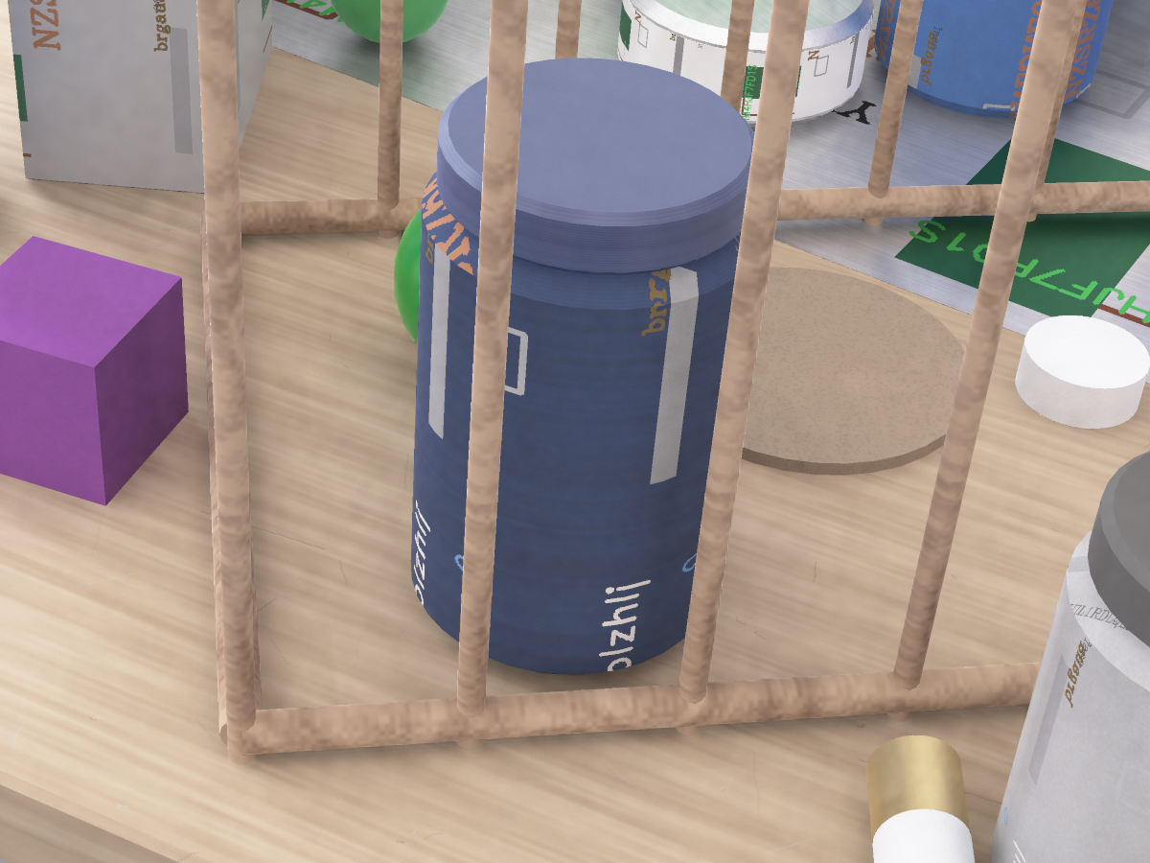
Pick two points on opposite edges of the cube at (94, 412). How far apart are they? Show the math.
True size: about 6.4 cm
Edges: (94, 253), (94, 501)
Size in the image = 501 - 253 = 248 px
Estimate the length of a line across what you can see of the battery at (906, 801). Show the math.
True size: about 2.0 cm
Edges: (870, 805), (965, 796)
Size in the image = sqrt((965 - 870)^2 + (805 - 796)^2) = 95 px
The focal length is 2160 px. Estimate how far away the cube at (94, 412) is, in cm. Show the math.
Distance = focal length * true size / size in the image = 2160 * 6.4 / 248 = 55.7 cm
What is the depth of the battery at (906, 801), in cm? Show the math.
Distance = focal length * true size / size in the image = 2160 * 2.0 / 95 = 45.5 cm
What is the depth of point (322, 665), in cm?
50.5
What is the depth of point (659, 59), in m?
0.71
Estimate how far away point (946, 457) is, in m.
0.46
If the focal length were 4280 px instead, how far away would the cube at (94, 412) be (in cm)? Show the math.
Distance = focal length * true size / size in the image = 4280 * 6.4 / 248 = 110.5 cm
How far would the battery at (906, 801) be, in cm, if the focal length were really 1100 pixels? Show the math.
Distance = focal length * true size / size in the image = 1100 * 2.0 / 95 = 23.2 cm
